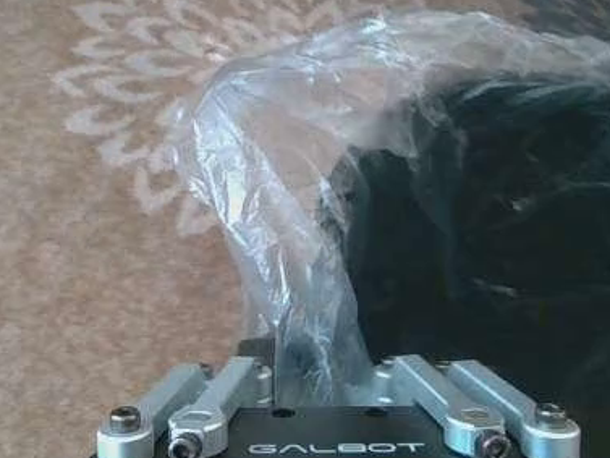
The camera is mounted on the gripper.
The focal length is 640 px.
[request] Which lies at a shorter distance from the camera: point 170,49 or point 52,345?
[reply] Point 52,345.
[request] Work out how far point 38,78 is from point 67,450.
[reply] 0.329 meters.
[request] What distance is point 67,450 from the camera at?
[reply] 0.392 meters.
[request] distance camera point 68,274
[reply] 0.456 meters.
